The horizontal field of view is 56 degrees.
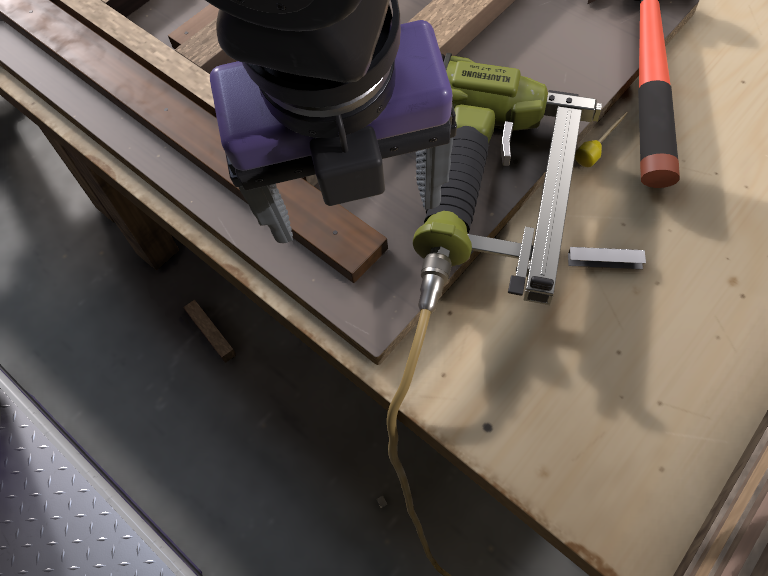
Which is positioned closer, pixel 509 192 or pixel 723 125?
pixel 509 192

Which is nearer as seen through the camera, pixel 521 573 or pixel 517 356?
pixel 517 356

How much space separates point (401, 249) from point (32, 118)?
0.454 metres

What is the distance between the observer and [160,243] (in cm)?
153.7

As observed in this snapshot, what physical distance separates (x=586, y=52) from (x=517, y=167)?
169mm

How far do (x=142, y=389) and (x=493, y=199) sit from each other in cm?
102.5

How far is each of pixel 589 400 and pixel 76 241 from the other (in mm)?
1374

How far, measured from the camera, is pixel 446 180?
445 mm

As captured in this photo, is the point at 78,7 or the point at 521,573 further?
the point at 521,573

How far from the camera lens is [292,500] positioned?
1328 millimetres

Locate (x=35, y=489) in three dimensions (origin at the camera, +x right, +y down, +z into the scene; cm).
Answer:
(-57.0, 33.0, 117.0)

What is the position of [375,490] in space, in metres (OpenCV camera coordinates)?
(-0.016, 0.376, 1.329)

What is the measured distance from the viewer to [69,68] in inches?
30.00

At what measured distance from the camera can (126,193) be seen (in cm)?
72.4

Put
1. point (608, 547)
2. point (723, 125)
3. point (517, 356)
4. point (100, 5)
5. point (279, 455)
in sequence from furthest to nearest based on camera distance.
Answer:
point (279, 455), point (100, 5), point (723, 125), point (517, 356), point (608, 547)

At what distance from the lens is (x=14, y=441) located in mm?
1211

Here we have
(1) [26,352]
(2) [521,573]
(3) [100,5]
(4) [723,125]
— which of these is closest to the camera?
(4) [723,125]

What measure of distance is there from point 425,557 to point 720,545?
0.888 metres

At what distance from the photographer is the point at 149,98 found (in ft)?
2.360

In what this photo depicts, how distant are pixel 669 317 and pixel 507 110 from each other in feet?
0.772

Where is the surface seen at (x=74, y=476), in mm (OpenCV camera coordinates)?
(-509, 310, 1177)

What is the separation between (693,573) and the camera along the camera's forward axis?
0.483 metres

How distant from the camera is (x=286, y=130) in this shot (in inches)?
13.06
